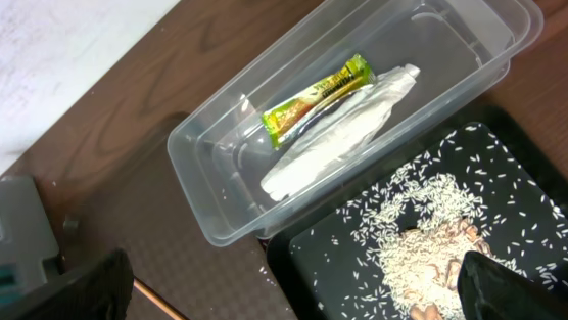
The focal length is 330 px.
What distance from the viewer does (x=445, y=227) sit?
0.318 metres

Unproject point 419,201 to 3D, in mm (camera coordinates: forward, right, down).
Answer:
(331, 137, 42)

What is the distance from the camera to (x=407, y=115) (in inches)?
13.39

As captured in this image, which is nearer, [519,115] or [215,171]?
[519,115]

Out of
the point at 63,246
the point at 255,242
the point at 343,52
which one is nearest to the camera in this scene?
the point at 343,52

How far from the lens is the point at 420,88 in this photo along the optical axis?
0.337 meters

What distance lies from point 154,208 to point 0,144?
0.321 metres

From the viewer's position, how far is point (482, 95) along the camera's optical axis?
318 mm

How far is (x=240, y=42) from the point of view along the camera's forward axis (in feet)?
1.434

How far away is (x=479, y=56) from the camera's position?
314 mm

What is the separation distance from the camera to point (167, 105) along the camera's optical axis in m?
0.477

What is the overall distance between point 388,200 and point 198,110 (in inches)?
8.45

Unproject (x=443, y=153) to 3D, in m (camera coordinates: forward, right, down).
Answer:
(0.327, 0.160, -0.006)

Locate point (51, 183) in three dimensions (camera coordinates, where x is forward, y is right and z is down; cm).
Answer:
(56.3, -39.1, 4.0)

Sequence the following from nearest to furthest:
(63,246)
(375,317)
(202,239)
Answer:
(375,317), (202,239), (63,246)

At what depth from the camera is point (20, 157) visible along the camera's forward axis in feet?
1.982

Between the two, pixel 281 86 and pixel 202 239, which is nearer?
pixel 281 86

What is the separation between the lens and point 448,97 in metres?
0.267

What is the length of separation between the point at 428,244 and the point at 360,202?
7.8cm

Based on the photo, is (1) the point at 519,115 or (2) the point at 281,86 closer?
(1) the point at 519,115

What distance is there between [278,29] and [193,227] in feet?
0.911

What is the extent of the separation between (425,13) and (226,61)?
0.248m

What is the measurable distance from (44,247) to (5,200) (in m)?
0.096
